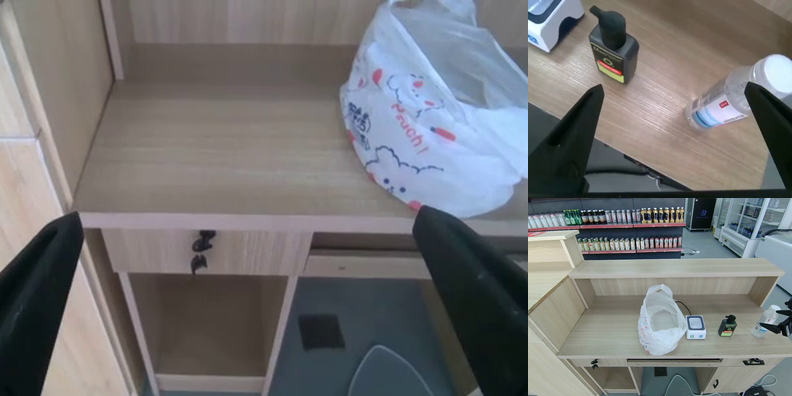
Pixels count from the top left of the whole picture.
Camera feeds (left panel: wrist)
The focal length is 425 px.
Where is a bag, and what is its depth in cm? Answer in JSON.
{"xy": [441, 118], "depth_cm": 44.6}
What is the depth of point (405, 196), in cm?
50.0
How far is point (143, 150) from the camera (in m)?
0.56
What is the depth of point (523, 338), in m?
0.08
